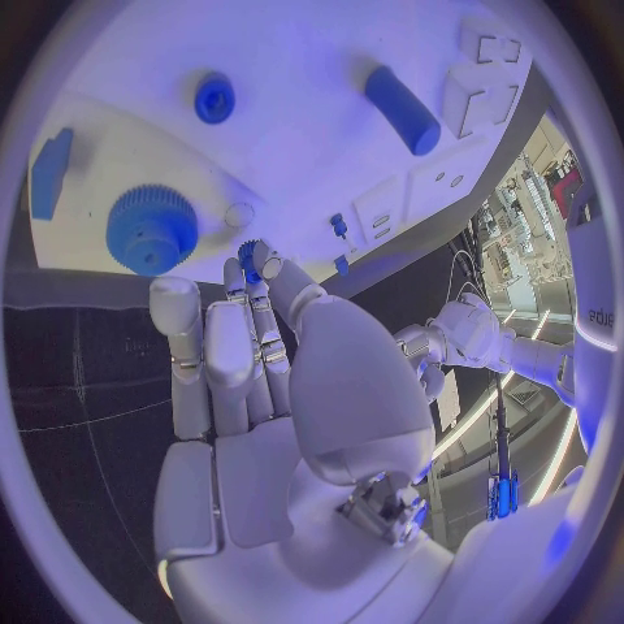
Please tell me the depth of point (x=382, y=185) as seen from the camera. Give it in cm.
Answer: Roughly 14.6 centimeters
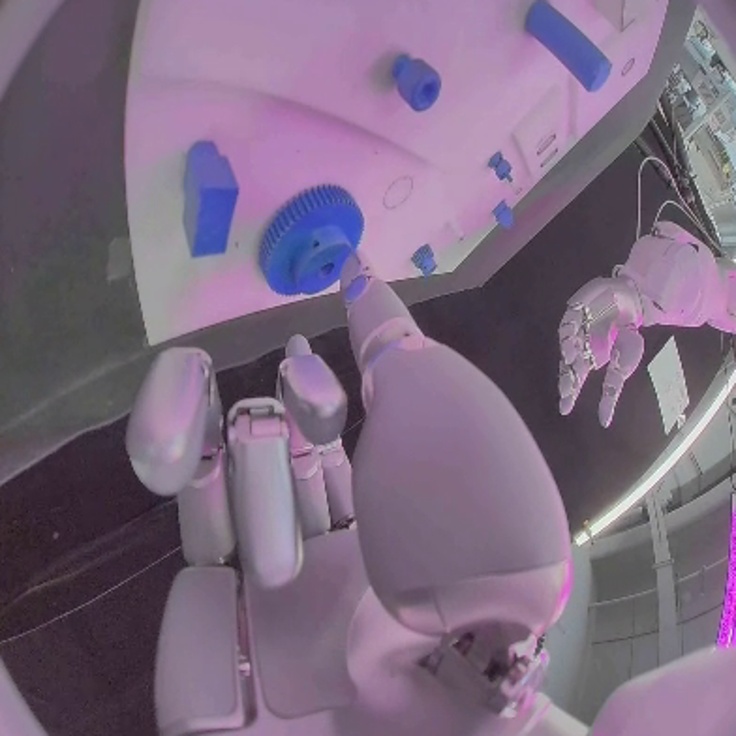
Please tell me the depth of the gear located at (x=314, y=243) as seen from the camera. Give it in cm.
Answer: Roughly 11.7 centimeters
